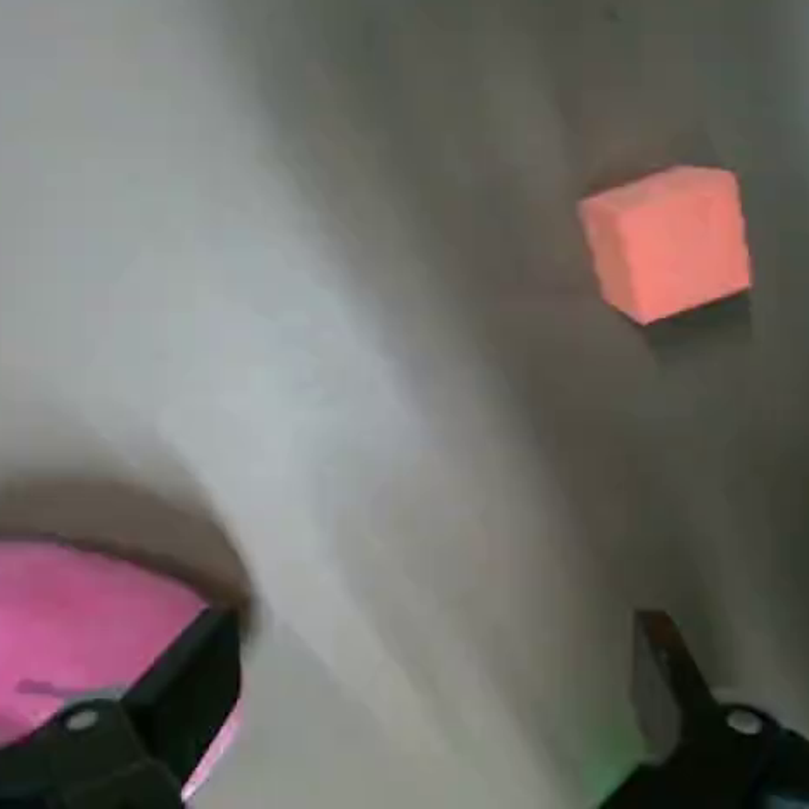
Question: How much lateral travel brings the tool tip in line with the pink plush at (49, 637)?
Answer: Seen from the wrist camera, the pink plush at (49, 637) is offset from the fingertips by 19.4 centimetres left.

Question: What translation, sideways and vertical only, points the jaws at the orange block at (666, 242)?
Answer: In the wrist camera view, aligning the jaws with the orange block at (666, 242) takes a move of 10.0 centimetres right and 10.7 centimetres up.

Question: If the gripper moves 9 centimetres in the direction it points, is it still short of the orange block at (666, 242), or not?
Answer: yes

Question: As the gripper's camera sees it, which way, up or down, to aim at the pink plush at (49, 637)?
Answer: In image space, the end effector points at the pink plush at (49, 637) after moving down.

